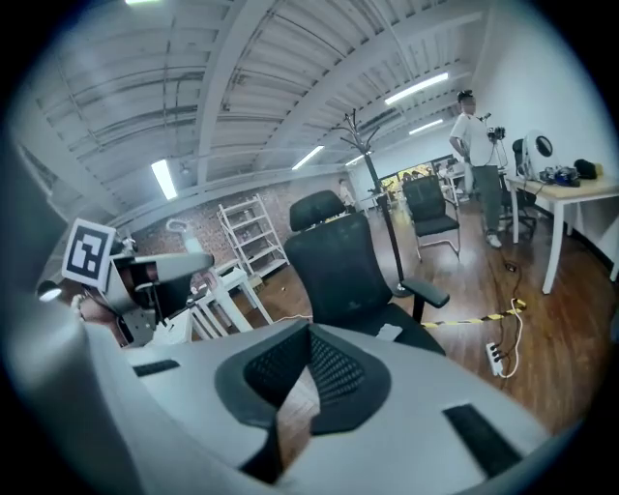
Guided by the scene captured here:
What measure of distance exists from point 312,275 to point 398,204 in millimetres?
5646

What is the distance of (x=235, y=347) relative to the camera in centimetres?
6.7

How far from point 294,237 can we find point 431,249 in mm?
1979

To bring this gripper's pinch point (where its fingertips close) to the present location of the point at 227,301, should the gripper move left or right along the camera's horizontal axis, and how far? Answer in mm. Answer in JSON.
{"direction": "left", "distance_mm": 111}

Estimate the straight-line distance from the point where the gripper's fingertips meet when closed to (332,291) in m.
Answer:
0.714

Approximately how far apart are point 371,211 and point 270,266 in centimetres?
396.1

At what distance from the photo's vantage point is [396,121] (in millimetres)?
3078

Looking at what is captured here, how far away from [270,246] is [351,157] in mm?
4276

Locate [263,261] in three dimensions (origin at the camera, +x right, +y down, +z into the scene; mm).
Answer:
(-1236, 429, 3845)

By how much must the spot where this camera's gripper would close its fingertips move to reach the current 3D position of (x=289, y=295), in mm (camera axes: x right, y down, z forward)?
(-306, 744, 2156)

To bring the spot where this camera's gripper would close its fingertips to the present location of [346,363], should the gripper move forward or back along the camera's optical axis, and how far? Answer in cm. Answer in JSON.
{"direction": "back", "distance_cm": 4.2}

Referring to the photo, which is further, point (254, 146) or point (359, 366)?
point (254, 146)

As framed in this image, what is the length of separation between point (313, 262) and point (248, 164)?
3.939 meters

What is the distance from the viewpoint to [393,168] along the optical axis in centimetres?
451.4

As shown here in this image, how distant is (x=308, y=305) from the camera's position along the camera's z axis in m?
1.823

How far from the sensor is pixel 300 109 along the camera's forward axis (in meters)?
2.056

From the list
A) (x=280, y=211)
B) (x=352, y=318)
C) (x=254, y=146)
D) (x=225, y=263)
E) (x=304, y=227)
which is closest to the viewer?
(x=352, y=318)

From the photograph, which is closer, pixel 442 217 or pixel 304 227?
pixel 304 227

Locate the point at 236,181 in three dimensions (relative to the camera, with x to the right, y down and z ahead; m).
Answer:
(-1.886, -1.674, 3.388)

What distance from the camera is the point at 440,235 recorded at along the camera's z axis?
1.887 metres

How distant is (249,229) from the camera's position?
3.650m

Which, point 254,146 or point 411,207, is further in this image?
point 254,146

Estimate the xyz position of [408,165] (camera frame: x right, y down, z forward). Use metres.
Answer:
(3.502, -2.822, 4.196)

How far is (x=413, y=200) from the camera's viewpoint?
1.617 metres

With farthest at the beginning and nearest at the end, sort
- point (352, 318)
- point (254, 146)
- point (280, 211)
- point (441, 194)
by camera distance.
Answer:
point (280, 211), point (254, 146), point (441, 194), point (352, 318)

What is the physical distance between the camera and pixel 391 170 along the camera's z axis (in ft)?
15.062

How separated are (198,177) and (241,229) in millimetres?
1539
